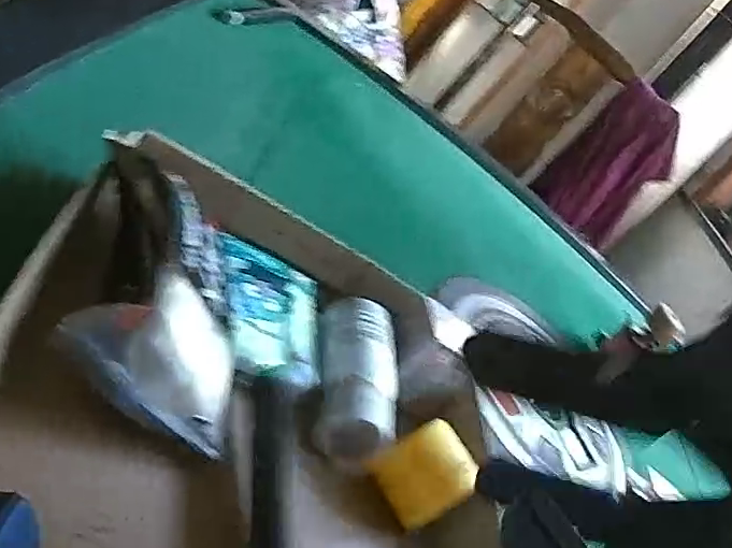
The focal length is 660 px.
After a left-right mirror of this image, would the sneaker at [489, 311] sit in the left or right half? Left.
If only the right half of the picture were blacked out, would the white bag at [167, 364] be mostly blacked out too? No.
